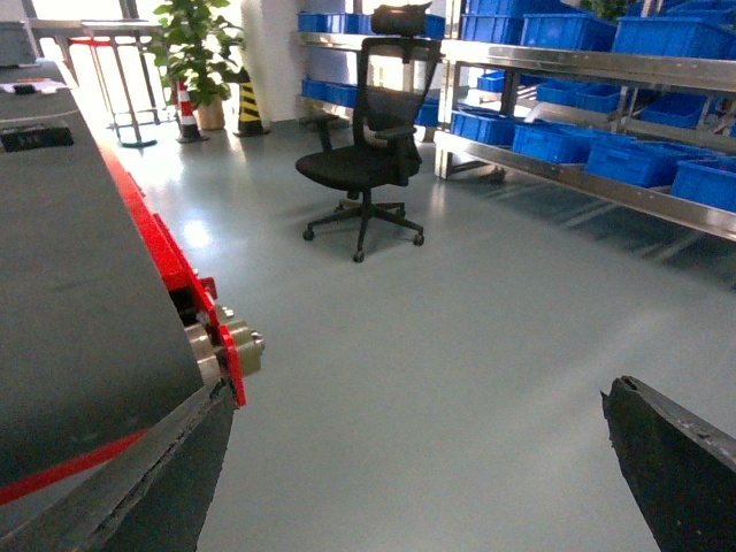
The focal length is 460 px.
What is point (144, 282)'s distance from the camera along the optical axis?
0.565 m

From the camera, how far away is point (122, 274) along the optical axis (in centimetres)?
58.2

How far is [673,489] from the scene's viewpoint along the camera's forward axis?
8.1 cm

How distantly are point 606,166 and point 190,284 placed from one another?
89.92 inches

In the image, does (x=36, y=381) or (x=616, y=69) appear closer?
(x=36, y=381)

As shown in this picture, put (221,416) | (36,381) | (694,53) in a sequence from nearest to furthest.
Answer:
(221,416), (36,381), (694,53)

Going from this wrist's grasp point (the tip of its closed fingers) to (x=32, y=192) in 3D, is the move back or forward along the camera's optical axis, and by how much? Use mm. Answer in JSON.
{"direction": "forward", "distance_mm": 735}

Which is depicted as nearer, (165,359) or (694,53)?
(165,359)

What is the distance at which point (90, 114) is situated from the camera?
1365 millimetres

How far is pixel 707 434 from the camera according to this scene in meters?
0.082

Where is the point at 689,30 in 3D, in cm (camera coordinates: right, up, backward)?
(127.0, 103.3, -186.1)

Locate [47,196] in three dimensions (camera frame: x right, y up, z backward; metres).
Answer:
(-0.587, 0.161, -0.825)

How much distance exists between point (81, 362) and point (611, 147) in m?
2.447

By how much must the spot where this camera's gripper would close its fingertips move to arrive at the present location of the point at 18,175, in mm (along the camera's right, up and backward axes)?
(-719, 243, -818)

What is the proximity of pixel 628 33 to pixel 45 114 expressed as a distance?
229.6 centimetres

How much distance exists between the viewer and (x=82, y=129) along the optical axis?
4.074 ft

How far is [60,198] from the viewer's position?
814 mm

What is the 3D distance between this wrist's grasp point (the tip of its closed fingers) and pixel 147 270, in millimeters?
572

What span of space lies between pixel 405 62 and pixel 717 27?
4.353 feet

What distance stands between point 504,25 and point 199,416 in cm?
287.0

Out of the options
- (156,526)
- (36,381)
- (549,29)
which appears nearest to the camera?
(156,526)

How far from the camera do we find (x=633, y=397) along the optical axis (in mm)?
92

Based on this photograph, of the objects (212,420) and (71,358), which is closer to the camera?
(212,420)

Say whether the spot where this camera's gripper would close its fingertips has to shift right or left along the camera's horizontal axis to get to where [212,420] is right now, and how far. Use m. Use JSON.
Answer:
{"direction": "left", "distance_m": 0.040}

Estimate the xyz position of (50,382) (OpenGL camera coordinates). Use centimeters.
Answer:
(-29.6, -8.8, -41.9)

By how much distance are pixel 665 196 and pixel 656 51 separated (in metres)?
0.618

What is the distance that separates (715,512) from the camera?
0.239 feet
